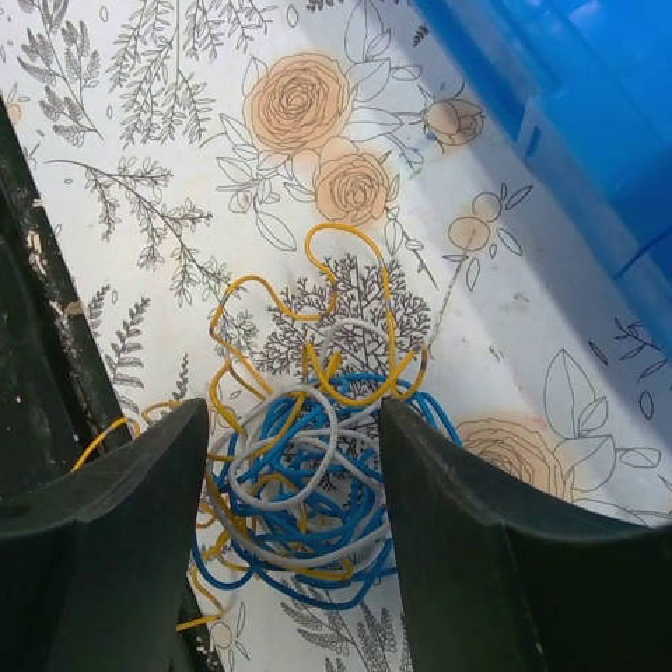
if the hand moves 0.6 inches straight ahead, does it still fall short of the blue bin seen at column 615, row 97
Yes.
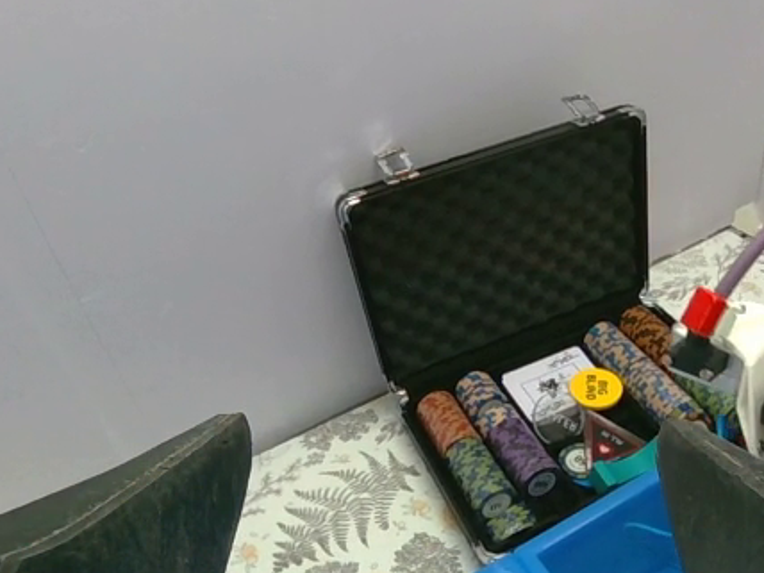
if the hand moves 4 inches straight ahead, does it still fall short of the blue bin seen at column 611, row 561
Yes.
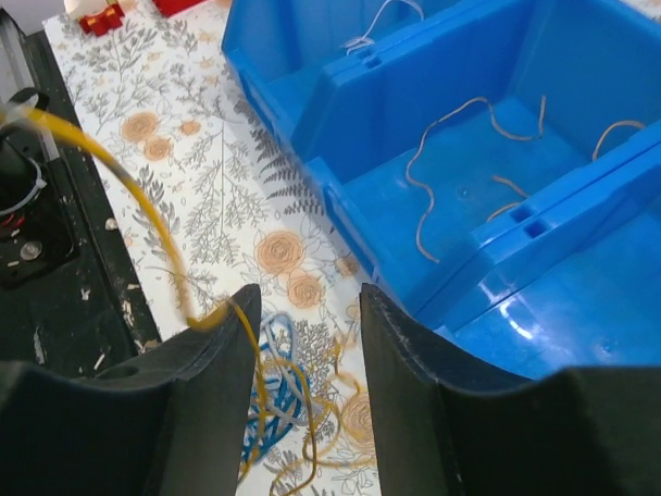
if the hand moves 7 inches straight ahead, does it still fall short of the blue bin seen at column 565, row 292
No.
